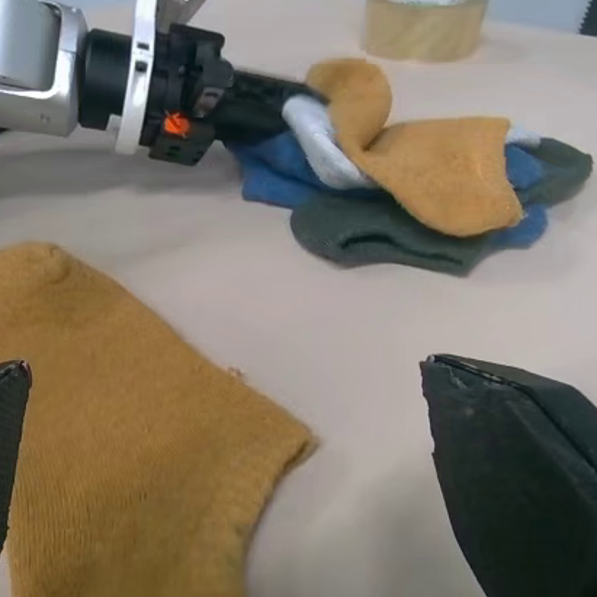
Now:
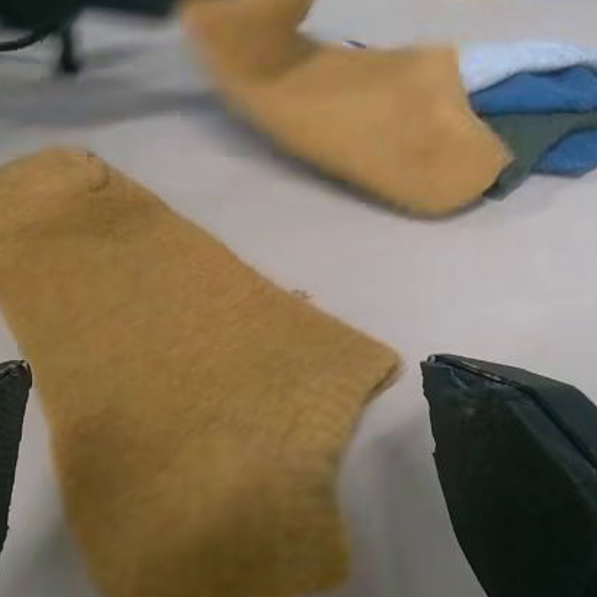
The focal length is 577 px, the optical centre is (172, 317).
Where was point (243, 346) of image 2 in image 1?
[177, 425]
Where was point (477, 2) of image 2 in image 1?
[434, 68]
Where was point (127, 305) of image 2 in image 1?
[80, 388]
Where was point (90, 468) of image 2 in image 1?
[36, 541]
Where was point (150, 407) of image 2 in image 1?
[91, 484]
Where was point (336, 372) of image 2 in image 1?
[255, 449]
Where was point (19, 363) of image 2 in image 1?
on the gripper
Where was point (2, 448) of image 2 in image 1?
on the gripper
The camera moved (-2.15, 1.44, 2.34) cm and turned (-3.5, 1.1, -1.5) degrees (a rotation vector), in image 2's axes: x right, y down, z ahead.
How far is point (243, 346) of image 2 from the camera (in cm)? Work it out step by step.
Match in image 1: (177, 425)
Lens distortion: small
Corrected for the turn = (177, 425) rotated by (3.5, -1.1, 1.5) degrees = (164, 389)
Parallax in x = 164 - 243 = -79 px
Pixels from centre = 164 - 172 = -8 px
Depth = (focal length * move right - pixels from centre * move ahead) / parallax = (577 * (-2.15) - (-8) * 2.34) / (-79) = (-1240.55 - (-18.72)) / (-79) = -1221.83 / (-79) = 15.5 cm
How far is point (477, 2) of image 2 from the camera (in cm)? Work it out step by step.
Match in image 1: (434, 68)
Lens distortion: small
Corrected for the turn = (434, 68) rotated by (3.5, -1.1, 1.5) degrees = (435, 34)
Parallax in x = 435 - 477 = -42 px
Pixels from centre = 435 - 172 = 263 px
Depth = (focal length * move right - pixels from centre * move ahead) / parallax = (577 * (-2.15) - 263 * 2.34) / (-42) = (-1240.55 - 615.42) / (-42) = -1855.97 / (-42) = 44.2 cm
